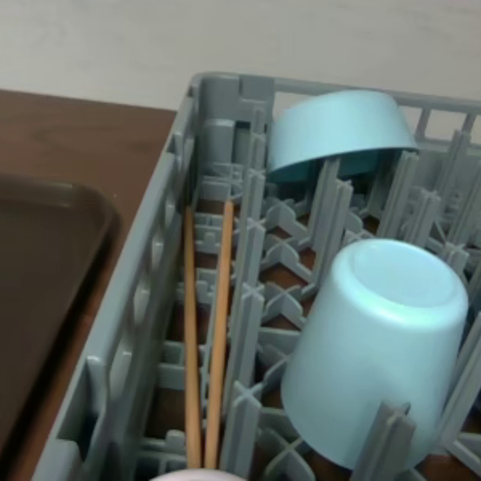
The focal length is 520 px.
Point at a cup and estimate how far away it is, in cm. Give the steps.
Location: (374, 355)
Edges: (300, 336), (451, 374)
Apparent span = sqrt((451 - 300)**2 + (374 - 336)**2) = 156 px
Physical span ~ 6.4 cm
Distance = focal length * physical span / apparent span = 520 * 6.4 / 156 = 21.3 cm
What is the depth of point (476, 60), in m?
0.56
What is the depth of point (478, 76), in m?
0.57
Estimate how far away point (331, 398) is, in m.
0.22
